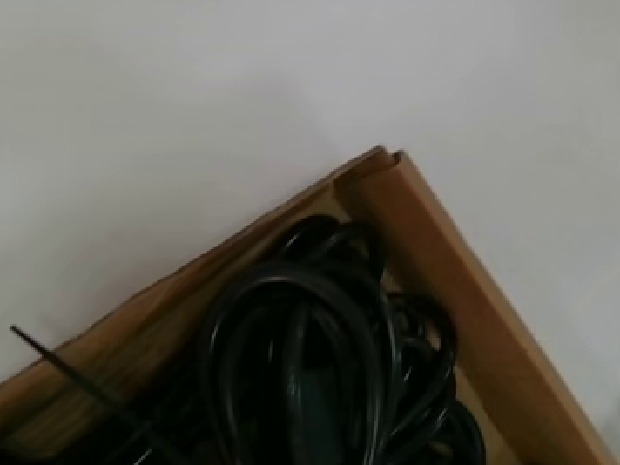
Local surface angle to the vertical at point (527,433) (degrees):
2
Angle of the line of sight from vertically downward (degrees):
25
